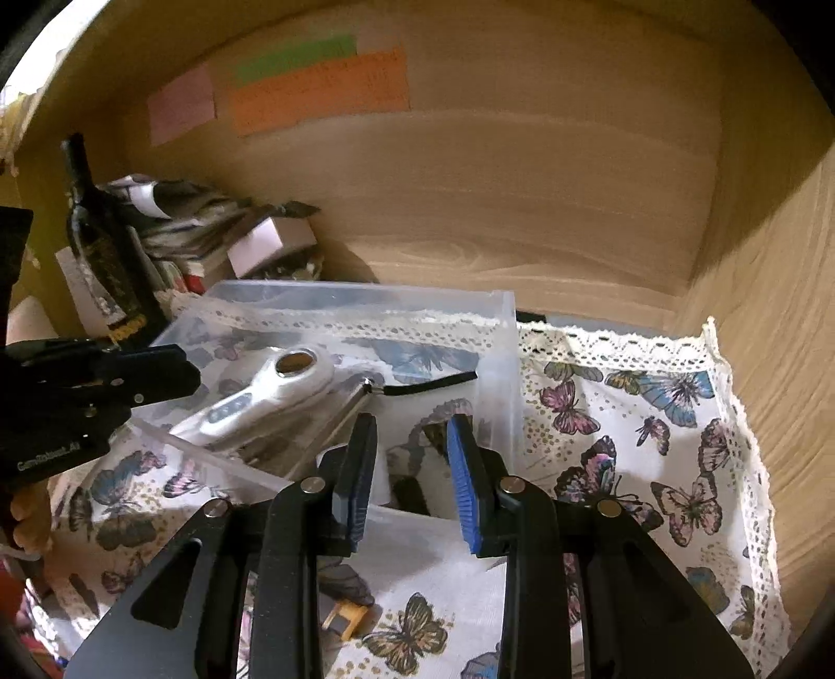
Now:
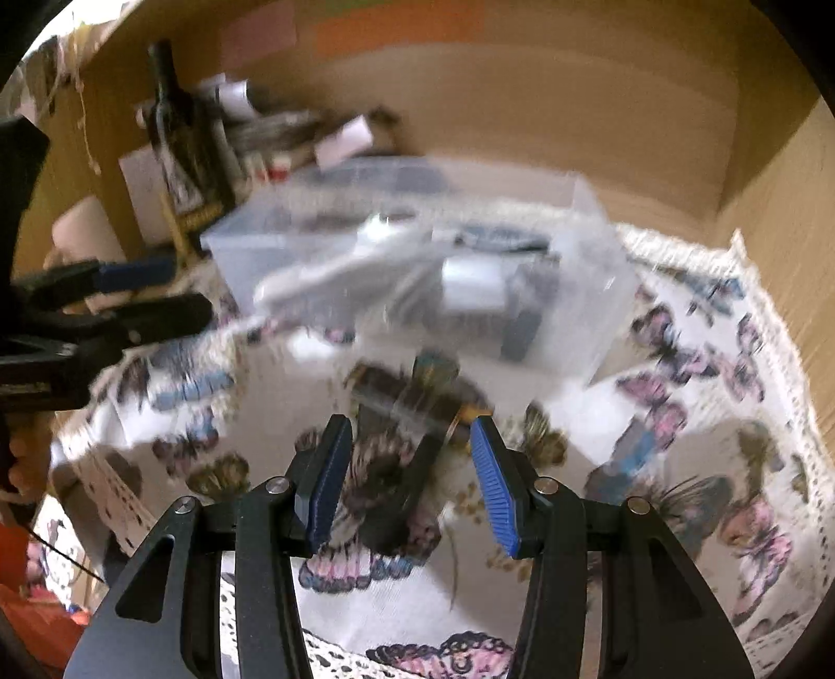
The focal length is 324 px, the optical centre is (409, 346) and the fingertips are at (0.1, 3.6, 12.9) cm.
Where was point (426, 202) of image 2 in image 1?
[340, 317]
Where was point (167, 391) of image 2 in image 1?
[109, 526]
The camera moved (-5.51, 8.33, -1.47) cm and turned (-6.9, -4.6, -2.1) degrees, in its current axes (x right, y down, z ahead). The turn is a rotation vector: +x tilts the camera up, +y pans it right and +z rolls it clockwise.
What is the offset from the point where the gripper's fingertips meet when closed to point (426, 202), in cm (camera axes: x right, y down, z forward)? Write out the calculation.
Same point in image 1: (340, 317)
Lens distortion: too large to triangulate
Depth ≈ 30.8 cm
Right of the camera ≈ 1.7 cm
Down from the camera ≈ -14.8 cm
Offset = (right, down, depth) - fingertips = (1.7, -14.8, 30.8) - (0.1, 3.6, 12.9) = (1.6, -18.4, 17.9) cm
Between the fingers? no
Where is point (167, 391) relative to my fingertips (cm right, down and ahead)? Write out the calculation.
Same point in image 1: (109, 526)
Lens distortion: too large to triangulate
Depth ≈ 18.4 cm
Right of the camera ≈ -17.5 cm
Down from the camera ≈ 3.2 cm
Offset = (right, down, depth) - fingertips = (-17.5, 3.2, 18.4) - (0.1, 3.6, 12.9) = (-17.6, -0.4, 5.5) cm
Between the fingers? no
